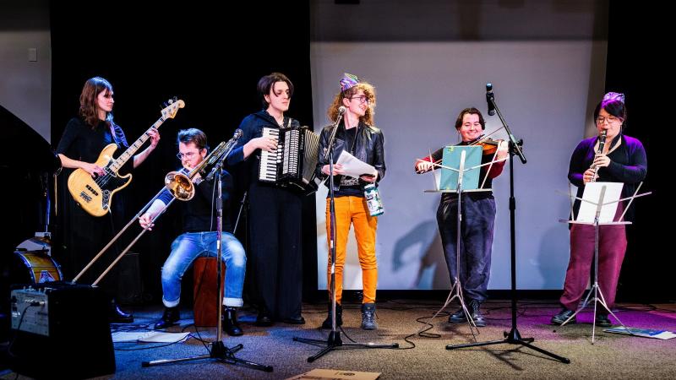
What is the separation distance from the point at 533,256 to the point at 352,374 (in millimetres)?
3562

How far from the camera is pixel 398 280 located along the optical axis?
19.6ft

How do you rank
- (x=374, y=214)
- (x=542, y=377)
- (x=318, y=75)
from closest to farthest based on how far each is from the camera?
(x=542, y=377), (x=374, y=214), (x=318, y=75)

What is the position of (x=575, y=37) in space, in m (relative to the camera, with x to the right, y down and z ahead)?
(2.49, -1.60, 6.02)

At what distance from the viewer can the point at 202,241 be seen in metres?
4.53

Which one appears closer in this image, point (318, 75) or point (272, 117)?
point (272, 117)

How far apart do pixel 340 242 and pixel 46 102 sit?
12.3 feet

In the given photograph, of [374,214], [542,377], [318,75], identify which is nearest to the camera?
[542,377]

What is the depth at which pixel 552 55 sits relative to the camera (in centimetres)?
602

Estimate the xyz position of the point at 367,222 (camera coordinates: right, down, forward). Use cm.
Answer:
(22, 25, 437)

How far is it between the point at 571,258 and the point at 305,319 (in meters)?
2.24

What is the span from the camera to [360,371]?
10.3 feet

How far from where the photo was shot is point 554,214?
599 centimetres

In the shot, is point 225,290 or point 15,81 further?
point 15,81

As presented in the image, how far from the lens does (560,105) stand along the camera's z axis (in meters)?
6.01

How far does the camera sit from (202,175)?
460cm

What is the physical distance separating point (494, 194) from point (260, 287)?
2.74 metres

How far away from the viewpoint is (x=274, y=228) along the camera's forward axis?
4598mm

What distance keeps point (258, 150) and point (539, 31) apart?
11.1 feet

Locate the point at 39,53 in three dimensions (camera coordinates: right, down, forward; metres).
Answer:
(-3.14, -1.43, 6.02)

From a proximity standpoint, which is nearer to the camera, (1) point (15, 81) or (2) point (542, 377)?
(2) point (542, 377)

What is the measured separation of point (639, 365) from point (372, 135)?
235cm

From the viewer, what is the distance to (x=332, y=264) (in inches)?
136
